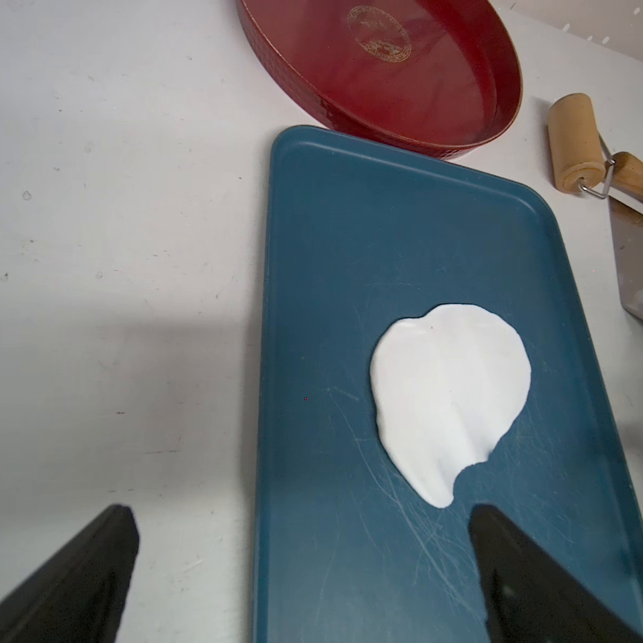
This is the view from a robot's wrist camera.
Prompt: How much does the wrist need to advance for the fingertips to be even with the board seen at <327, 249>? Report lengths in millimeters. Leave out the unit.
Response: 180

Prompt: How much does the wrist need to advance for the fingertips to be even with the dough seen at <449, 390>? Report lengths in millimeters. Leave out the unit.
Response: 128

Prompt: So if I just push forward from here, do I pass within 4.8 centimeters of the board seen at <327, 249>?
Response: Yes.

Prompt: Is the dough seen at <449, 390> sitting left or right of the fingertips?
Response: right

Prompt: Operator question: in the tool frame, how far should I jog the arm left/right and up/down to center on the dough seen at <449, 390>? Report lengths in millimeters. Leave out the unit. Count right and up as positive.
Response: 95, -61

